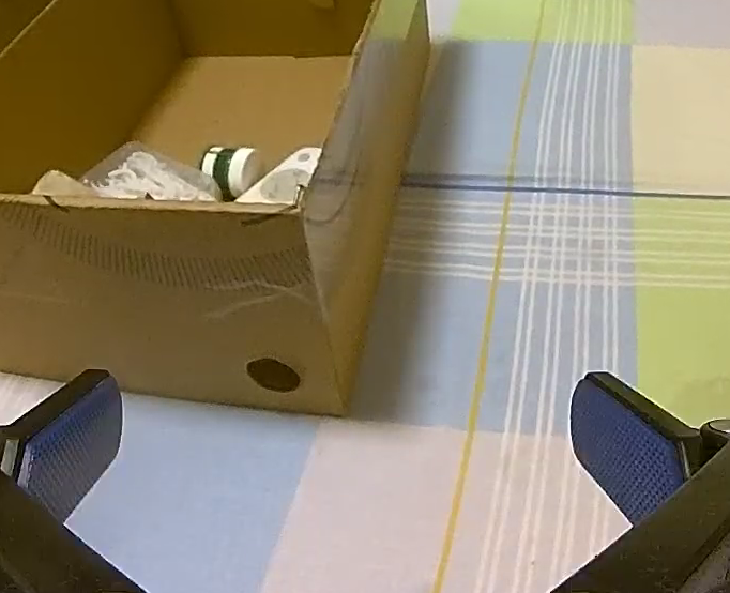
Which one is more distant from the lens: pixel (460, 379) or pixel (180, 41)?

That's pixel (180, 41).

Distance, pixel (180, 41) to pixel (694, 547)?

0.628 m

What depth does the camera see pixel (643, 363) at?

I'd say 0.376 m.

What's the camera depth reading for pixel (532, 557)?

0.316 m, roughly.

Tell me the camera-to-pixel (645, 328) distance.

The camera is 0.392 m from pixel (645, 328).

